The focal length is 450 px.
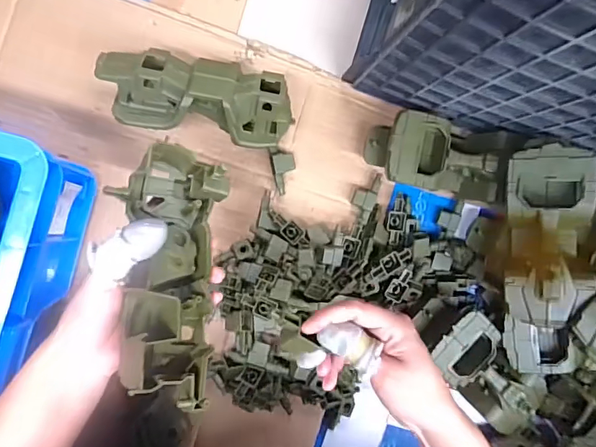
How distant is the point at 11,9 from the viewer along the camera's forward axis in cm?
47.1

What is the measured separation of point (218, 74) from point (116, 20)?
0.14 m

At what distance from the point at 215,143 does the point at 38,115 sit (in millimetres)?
189

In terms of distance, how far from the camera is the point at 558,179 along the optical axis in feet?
1.41

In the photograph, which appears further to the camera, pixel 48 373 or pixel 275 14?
pixel 275 14

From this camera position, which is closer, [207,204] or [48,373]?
[48,373]

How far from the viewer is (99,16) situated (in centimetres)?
47.6

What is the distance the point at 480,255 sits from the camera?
20.74 inches

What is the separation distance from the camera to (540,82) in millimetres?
366

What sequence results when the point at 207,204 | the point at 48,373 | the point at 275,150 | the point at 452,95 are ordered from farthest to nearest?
1. the point at 275,150
2. the point at 452,95
3. the point at 207,204
4. the point at 48,373

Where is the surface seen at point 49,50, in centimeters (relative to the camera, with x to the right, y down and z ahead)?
(-26.4, -18.4, 47.5)

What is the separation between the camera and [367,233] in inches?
20.36

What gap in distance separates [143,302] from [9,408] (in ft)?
0.33

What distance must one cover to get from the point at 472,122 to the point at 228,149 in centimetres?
27.6

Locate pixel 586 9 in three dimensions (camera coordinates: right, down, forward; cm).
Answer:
(17.0, -12.6, 26.5)

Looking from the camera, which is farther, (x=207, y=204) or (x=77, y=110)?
(x=77, y=110)

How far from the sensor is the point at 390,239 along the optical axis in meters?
0.53

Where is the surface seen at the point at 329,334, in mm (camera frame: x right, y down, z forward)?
(22, 77, 311)

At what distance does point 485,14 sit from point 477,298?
355 millimetres

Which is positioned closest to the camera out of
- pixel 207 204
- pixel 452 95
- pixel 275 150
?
pixel 207 204

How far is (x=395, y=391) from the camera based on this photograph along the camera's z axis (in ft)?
1.03

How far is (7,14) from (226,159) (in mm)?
272

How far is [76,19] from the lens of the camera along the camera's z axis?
0.47 metres
